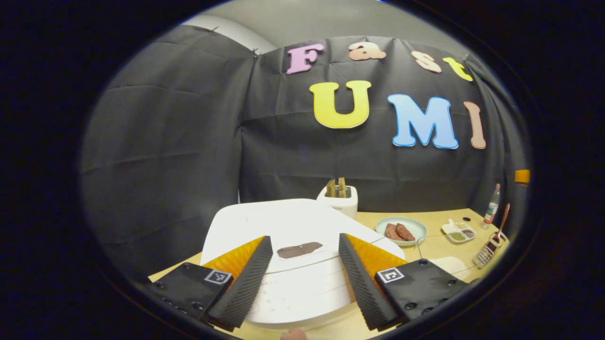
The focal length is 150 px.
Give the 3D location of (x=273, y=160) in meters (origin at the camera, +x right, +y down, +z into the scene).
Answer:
(-0.173, -0.092, 0.884)

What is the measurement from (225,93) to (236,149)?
1.478 ft

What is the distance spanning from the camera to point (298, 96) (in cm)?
79.6

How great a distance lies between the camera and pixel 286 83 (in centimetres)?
81.2

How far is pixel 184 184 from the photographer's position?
0.65 metres

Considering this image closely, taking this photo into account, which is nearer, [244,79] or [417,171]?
[417,171]

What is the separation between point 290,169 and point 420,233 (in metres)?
0.75

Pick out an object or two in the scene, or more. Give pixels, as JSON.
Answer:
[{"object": "white rice cooker", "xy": [283, 227]}, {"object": "dark button panel", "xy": [299, 250]}]

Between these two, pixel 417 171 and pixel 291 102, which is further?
pixel 291 102

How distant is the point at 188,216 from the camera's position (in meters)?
0.67

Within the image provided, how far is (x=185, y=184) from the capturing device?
0.65 metres

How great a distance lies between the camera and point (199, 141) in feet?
2.29

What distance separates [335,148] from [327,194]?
344mm

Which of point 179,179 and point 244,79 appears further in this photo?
point 244,79

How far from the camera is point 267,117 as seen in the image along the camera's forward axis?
34.04 inches

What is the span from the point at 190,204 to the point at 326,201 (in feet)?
2.51

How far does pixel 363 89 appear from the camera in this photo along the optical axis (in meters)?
0.66

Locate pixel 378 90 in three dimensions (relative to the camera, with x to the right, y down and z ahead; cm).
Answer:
(41.2, -51.5, 62.5)
